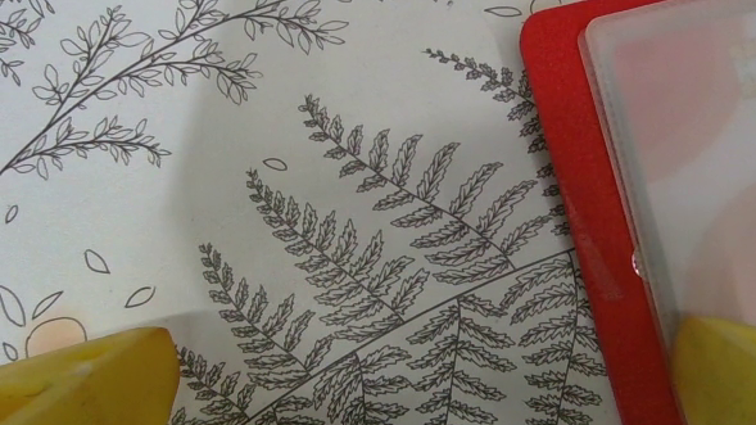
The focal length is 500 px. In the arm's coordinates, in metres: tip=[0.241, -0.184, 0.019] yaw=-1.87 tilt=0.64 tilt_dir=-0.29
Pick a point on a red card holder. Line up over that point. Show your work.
Red card holder: pixel (620, 302)
Going straight down, the gripper lands at: (424, 342)
Gap right in the image ≈ 0.037 m
Gap up in the image ≈ 0.007 m
Image right, in the arm's axes = (cos(yaw), sin(yaw)) = (cos(-1.87), sin(-1.87)) = (-0.295, -0.956)
Image up, in the arm's axes = (-sin(yaw), cos(yaw)) = (0.956, -0.295)
Move = gap right · image right + gap up · image up = 0.037 · (-0.295, -0.956) + 0.007 · (0.956, -0.295) = (-0.004, -0.037) m
Target = tip + move = (0.241, -0.184) + (-0.004, -0.037) = (0.237, -0.221) m
Distance to move = √((-0.004)² + (-0.037)²) = 0.037 m
Lined up already (within 0.02 m)? 0.037 ≥ 0.02, so no
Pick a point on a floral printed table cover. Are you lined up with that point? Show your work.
Floral printed table cover: pixel (275, 154)
Going straight down, the gripper lands at: (424, 342)
Gap right in the image ≈ -0.032 m
Gap up in the image ≈ 0.038 m
Image right, in the arm's axes = (cos(yaw), sin(yaw)) = (cos(-1.87), sin(-1.87)) = (-0.295, -0.956)
Image up, in the arm's axes = (-sin(yaw), cos(yaw)) = (0.956, -0.295)
Move = gap right · image right + gap up · image up = -0.032 · (-0.295, -0.956) + 0.038 · (0.956, -0.295) = (0.046, 0.019) m
Target = tip + move = (0.241, -0.184) + (0.046, 0.019) = (0.287, -0.165) m
Distance to move = √(0.046² + 0.019²) = 0.050 m
Lined up (within 0.02 m)? 0.050 ≥ 0.02, so no
